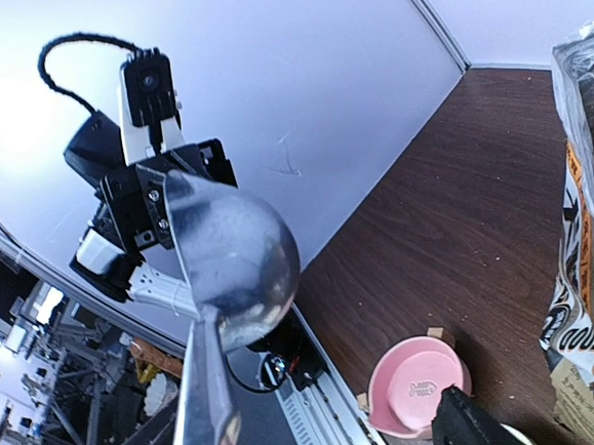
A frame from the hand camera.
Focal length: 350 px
For point (161, 403) versus point (93, 350), closer to the camera is point (161, 403).
Between point (441, 85) and point (470, 306), the one closer to the camera is point (470, 306).
The segment joining point (161, 403) and point (441, 85) has a length of 109.3 cm.
Seen from the camera, point (251, 382) lies at a depth of 65.8 cm.
The camera depth at point (515, 306) is 37.0 cm.
By my estimate, point (234, 267) is 10.6 cm from the camera.
